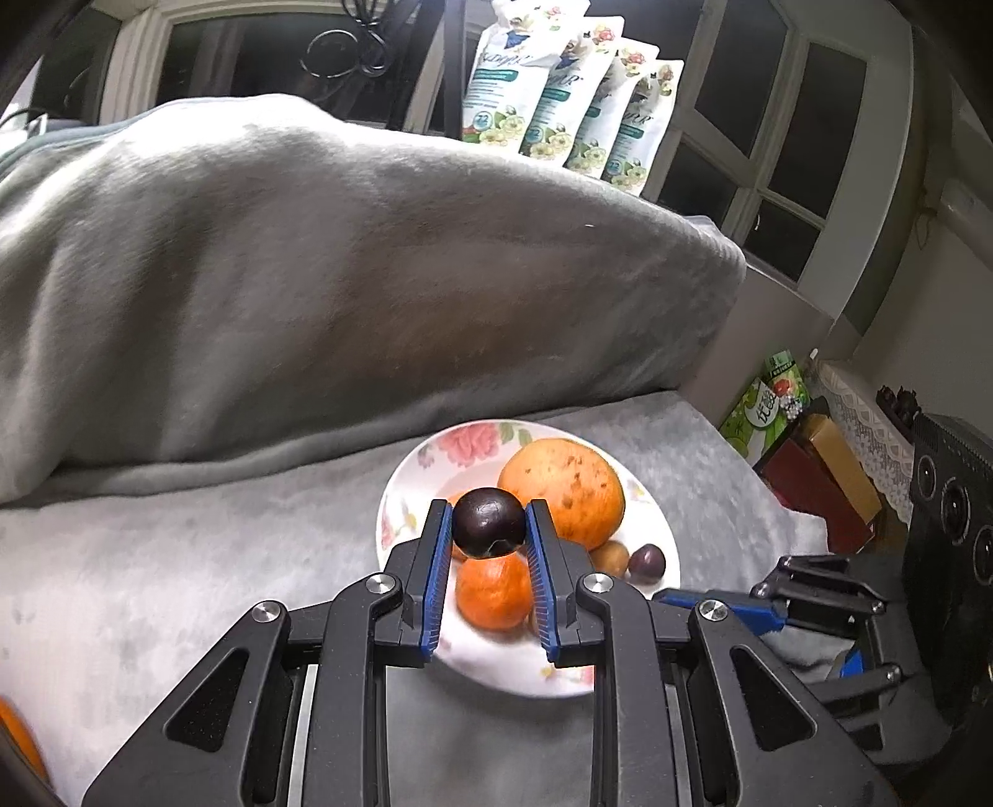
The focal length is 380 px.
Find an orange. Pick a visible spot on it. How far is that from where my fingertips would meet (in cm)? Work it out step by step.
Where the fingertips would meet: pixel (488, 512), depth ≈ 13.1 cm
Orange: pixel (560, 472), depth ≈ 19.6 cm
Ahead = object depth - fingertip depth = 19.6 - 13.1 = 6.5 cm
Right of the fingertips ≈ 3.7 cm
Down from the fingertips ≈ -0.4 cm
Distance = sqrt(ahead^2 + right^2 + down^2) = sqrt(6.5^2 + 3.7^2 + (-0.4)^2) = 7.5 cm
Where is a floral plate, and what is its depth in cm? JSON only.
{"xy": [463, 458], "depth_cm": 23.9}
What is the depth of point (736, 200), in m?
1.372
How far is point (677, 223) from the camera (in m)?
0.263
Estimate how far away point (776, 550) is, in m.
0.259
